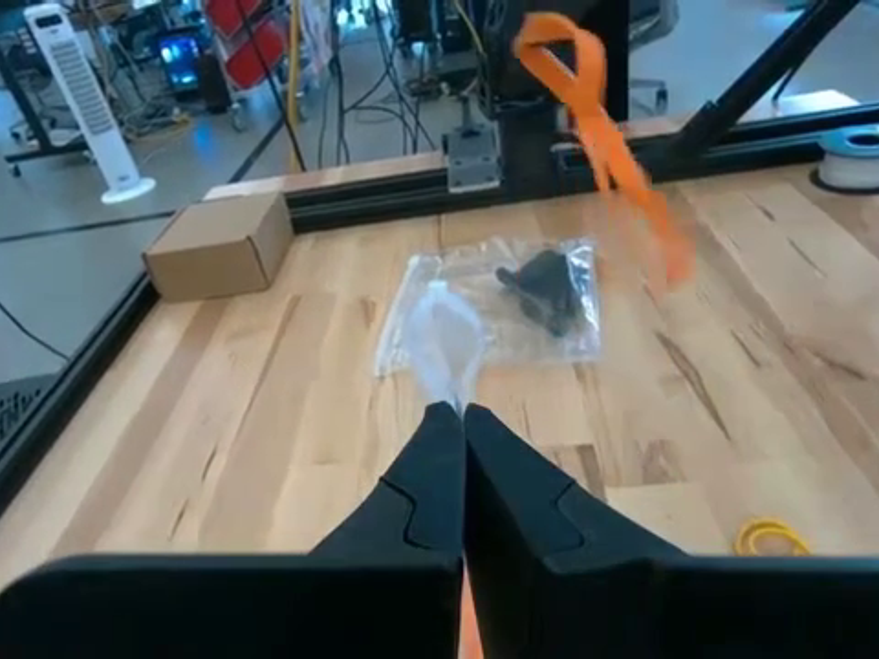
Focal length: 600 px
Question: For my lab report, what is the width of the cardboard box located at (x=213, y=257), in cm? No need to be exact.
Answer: The cardboard box located at (x=213, y=257): about 14 cm.

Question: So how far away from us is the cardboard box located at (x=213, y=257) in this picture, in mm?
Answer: It's 518 mm away.

